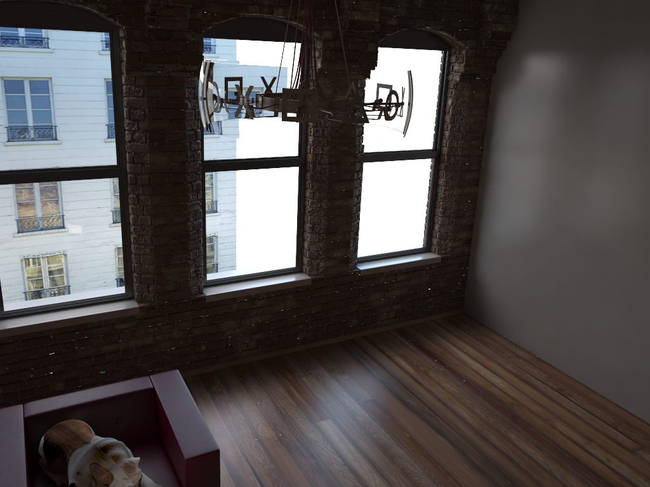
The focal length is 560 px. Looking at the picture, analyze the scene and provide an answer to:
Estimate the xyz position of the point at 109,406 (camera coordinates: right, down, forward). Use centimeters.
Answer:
(-127, 111, 330)

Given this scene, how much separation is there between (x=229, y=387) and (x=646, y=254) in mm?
3344

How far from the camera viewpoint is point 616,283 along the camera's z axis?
440cm

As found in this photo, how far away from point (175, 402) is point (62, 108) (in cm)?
211

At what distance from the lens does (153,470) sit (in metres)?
3.08

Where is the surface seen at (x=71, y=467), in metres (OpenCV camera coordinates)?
(-1.28, 1.26, 2.83)

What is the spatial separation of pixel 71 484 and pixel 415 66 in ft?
13.5

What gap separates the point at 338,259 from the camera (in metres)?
5.04

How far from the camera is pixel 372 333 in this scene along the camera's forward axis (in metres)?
5.44

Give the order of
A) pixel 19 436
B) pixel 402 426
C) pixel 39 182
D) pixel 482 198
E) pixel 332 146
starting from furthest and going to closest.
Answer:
1. pixel 482 198
2. pixel 332 146
3. pixel 402 426
4. pixel 39 182
5. pixel 19 436

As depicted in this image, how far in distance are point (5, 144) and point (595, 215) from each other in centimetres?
439

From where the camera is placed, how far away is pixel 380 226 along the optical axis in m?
5.39

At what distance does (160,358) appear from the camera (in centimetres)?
447

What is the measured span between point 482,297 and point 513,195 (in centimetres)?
114

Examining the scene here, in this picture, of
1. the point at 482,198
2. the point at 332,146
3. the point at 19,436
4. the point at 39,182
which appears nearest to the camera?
the point at 19,436

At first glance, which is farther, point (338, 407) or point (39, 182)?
point (338, 407)

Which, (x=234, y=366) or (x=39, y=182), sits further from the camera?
(x=234, y=366)

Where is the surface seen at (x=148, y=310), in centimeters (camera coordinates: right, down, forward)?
(-136, 71, 431)

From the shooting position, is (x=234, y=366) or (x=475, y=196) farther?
(x=475, y=196)

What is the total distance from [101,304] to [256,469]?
171 centimetres

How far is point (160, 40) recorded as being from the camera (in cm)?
380

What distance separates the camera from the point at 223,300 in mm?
4607

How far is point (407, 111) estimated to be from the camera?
200cm
